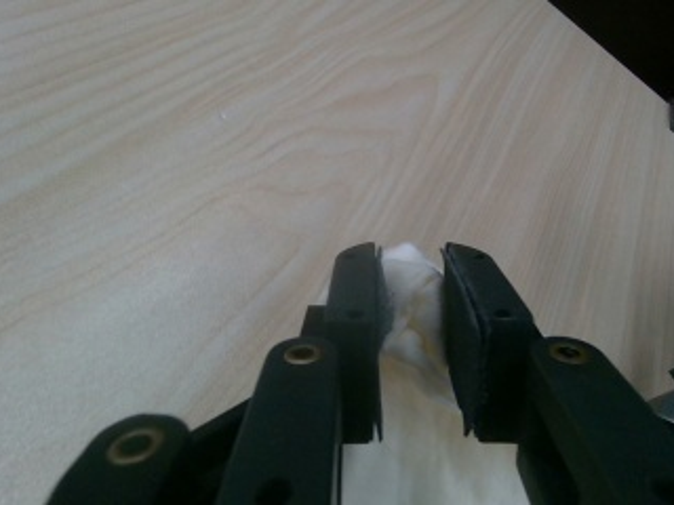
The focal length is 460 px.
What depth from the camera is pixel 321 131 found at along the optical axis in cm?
17.1

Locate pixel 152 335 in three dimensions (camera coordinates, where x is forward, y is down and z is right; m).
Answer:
(0.114, 0.020, -0.045)

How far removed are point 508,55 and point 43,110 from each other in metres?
0.235

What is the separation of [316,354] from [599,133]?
10.20 inches

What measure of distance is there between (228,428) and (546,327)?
0.136 meters

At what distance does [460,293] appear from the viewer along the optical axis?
8.5 centimetres

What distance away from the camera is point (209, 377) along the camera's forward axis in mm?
114

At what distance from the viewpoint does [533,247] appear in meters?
0.186

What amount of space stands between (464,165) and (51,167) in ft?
0.486

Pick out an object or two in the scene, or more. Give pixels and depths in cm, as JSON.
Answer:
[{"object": "cloth", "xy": [409, 301], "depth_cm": 9.9}]

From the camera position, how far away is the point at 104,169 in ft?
0.429

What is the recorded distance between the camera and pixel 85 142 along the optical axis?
5.22 inches

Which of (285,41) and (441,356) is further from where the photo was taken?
(285,41)

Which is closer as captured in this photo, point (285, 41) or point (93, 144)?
point (93, 144)

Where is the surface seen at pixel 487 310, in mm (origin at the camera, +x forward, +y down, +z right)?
(76, 10, 25)

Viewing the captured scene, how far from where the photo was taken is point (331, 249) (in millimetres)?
147

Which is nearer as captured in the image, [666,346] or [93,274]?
[93,274]

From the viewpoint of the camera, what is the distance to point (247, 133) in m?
0.157
